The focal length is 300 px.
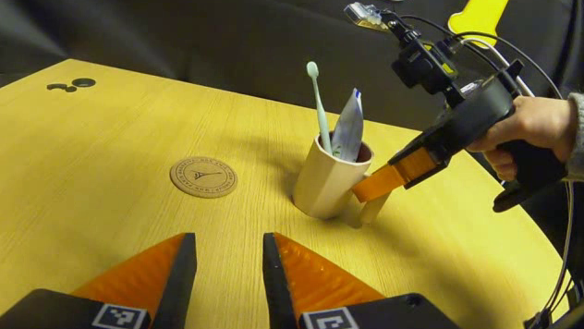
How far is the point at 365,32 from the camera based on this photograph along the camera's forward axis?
21.77 inches

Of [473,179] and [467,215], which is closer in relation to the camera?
[467,215]

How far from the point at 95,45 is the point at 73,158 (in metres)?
0.39

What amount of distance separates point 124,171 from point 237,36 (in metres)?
0.39

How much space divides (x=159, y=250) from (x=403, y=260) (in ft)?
1.05

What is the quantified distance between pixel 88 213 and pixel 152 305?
23.8 centimetres

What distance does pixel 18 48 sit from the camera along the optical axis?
0.42m

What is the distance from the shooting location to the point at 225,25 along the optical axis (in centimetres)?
51.8

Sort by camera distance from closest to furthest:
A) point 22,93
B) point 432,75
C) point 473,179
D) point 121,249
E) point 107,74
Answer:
1. point 121,249
2. point 432,75
3. point 22,93
4. point 107,74
5. point 473,179

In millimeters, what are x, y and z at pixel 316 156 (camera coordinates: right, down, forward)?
(29, -10, 345)

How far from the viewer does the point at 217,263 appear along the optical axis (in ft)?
0.91

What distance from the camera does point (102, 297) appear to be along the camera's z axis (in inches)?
3.44

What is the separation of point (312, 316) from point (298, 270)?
0.126 ft

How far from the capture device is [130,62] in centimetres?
55.8

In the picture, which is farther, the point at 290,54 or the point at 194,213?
the point at 290,54

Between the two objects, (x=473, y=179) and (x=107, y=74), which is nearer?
(x=107, y=74)

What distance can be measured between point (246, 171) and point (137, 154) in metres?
0.16

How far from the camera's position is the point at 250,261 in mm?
293

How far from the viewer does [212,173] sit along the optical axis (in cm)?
39.8

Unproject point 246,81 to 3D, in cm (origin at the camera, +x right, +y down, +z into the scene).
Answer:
(-9.9, -20.6, 62.2)

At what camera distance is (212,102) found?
580 mm

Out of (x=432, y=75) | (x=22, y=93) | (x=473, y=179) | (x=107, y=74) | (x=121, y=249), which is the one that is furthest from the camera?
(x=473, y=179)

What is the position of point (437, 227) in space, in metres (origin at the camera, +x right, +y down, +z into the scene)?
(0.236, 0.126, 0.430)
